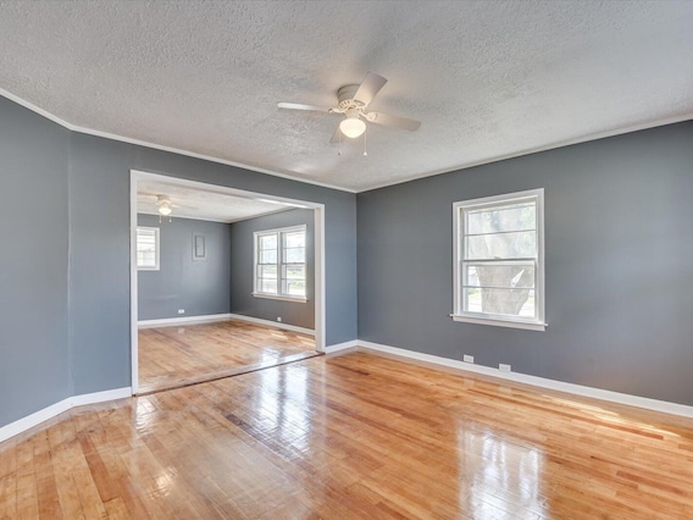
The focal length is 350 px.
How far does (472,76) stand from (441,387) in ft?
10.2

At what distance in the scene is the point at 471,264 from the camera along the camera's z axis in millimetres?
4461

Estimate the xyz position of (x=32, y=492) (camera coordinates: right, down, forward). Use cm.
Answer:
(-187, 139, 213)

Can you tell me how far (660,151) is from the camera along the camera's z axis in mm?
3078

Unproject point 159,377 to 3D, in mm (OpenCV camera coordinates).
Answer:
(-2282, 1441, 4318)

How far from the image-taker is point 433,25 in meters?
1.86

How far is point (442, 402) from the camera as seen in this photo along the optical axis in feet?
11.3

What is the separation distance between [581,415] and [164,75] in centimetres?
435

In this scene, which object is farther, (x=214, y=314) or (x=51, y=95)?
(x=214, y=314)

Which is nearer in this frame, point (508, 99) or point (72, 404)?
point (508, 99)

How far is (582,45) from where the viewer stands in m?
2.01

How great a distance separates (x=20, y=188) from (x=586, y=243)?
5.18m

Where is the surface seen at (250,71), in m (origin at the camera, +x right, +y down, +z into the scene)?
(-0.64, -1.27, 2.36)

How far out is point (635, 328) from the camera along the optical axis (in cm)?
318

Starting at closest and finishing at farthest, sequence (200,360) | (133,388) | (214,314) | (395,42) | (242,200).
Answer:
(395,42) < (133,388) < (200,360) < (242,200) < (214,314)

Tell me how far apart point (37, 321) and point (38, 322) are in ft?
0.05

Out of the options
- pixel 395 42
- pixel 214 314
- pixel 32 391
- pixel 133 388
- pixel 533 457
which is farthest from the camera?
pixel 214 314

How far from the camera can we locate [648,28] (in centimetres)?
185

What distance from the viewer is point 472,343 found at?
4.38 meters

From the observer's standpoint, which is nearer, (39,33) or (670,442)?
(39,33)

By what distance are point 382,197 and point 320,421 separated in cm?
362

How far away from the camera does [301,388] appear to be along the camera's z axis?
3890 mm

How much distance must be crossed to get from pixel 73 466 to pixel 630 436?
408cm
